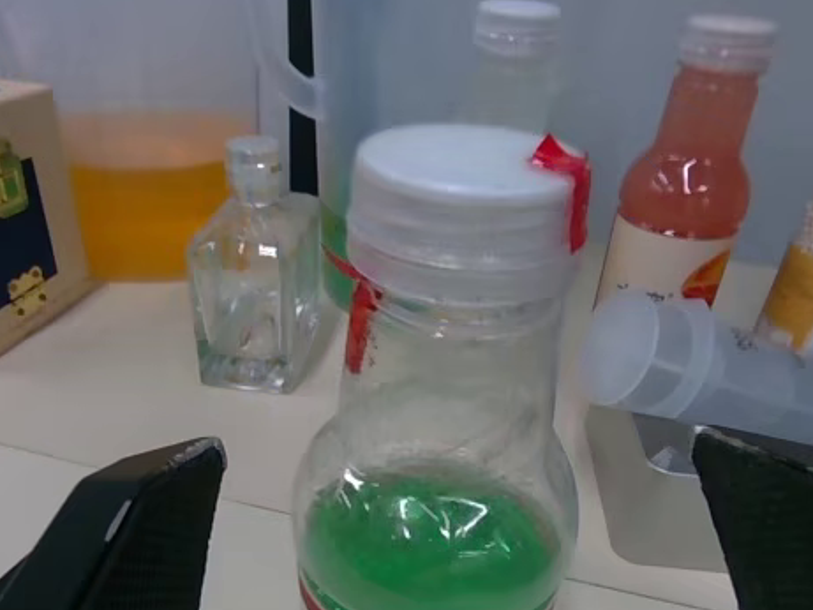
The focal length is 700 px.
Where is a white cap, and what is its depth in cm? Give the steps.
Location: (455, 221)
Edge pixels: (348, 215), (570, 215)
Apparent size = 570 − 348 = 222 px
Actual size ≈ 3.5 cm
Depth = focal length × actual size ÷ apparent size = 700 × 3.5 ÷ 222 = 11.0 cm
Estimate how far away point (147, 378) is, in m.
0.39
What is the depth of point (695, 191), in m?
0.33
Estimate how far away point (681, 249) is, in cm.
33.9
